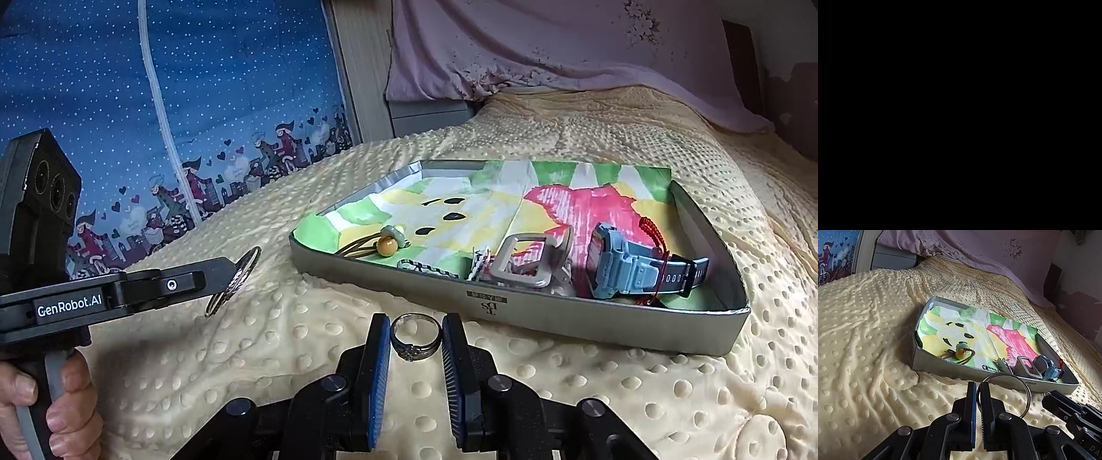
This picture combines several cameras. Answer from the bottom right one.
Give me the depth of point column 1101, row 354.
73.3 cm
Is point column 1058, row 329 farther from the camera than point column 913, row 414, or is it the other way around?
point column 1058, row 329
Looking at this photo, what's the depth of point column 1029, row 256?
134.6 cm
Distance from camera: which is greater, point column 1099, row 322 or point column 846, row 344?
point column 1099, row 322
Please compute the straight-line distance between point column 846, row 344 and point column 1099, row 322.
145.8 cm
Determine the distance from point column 1029, row 256 to point column 913, row 414.
176.4 cm
Give the depth of point column 1061, row 327 relative to the camera.
104.8 cm
